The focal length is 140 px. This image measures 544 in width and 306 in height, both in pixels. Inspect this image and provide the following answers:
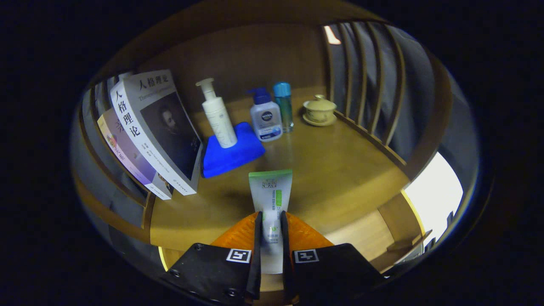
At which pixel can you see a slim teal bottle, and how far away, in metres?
(284, 106), 0.287 metres

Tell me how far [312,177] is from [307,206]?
0.202 ft

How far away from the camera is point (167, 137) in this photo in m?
0.178

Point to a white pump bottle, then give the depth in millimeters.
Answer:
(219, 117), 250 millimeters

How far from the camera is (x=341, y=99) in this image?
0.335 m

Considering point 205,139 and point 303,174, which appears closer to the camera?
point 303,174

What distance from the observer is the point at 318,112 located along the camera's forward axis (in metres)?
0.310

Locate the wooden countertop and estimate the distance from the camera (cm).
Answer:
(340,170), 23.0 cm

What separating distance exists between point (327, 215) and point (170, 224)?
10.81 inches

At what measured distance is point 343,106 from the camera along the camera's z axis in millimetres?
338

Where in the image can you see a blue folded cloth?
(231,153)

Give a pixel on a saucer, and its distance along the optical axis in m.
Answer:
[319, 124], 0.328 m

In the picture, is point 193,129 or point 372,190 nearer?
point 372,190

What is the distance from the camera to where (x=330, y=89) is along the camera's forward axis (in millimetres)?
349

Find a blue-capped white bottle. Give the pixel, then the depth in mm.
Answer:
(265, 117), 268 mm

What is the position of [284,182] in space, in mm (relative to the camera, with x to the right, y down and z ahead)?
(9, 29, 147)

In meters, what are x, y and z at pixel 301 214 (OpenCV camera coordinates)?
(0.036, 0.091, 0.180)

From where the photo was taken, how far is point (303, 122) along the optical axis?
376mm

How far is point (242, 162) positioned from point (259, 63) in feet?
0.942

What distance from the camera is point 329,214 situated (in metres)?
0.171

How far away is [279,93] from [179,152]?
23.5 centimetres

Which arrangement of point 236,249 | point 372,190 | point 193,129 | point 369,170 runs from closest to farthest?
point 236,249
point 372,190
point 369,170
point 193,129

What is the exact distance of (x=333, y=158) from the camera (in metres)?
0.254
